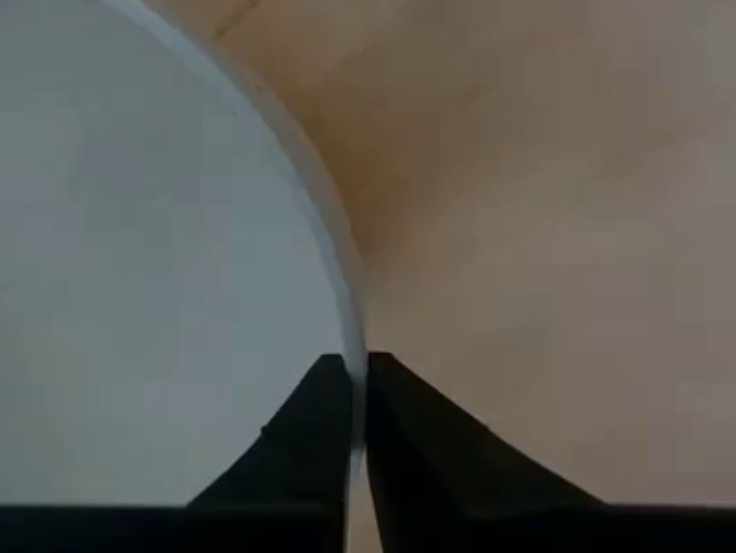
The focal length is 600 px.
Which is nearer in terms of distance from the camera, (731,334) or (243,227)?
(243,227)

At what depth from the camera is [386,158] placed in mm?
161

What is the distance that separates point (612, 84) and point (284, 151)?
94mm

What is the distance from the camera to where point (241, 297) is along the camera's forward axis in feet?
0.465

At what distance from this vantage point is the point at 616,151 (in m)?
0.155

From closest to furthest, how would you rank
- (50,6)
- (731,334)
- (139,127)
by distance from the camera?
(50,6), (139,127), (731,334)

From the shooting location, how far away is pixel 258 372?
140 mm

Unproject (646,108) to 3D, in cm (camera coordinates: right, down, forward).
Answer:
(6.5, -4.0, 15.0)

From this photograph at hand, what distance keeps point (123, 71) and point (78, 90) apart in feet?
0.043

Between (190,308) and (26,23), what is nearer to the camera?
(26,23)

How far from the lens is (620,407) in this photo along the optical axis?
0.183 metres

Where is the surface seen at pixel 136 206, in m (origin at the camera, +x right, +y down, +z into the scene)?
(-0.058, -0.018, 0.145)

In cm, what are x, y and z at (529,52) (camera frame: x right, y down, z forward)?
(3.8, -5.3, 14.7)

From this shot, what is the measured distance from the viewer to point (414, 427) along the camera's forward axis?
0.076m

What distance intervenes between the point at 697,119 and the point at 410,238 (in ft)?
0.240

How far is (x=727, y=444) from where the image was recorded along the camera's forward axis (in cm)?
18.4

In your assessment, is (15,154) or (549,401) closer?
(15,154)

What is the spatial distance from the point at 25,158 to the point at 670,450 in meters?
0.195

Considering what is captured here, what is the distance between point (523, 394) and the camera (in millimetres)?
185

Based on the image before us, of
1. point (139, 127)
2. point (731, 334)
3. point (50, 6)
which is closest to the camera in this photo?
point (50, 6)

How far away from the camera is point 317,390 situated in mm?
87

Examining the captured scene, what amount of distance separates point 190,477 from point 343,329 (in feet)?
0.237

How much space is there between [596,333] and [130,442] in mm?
129
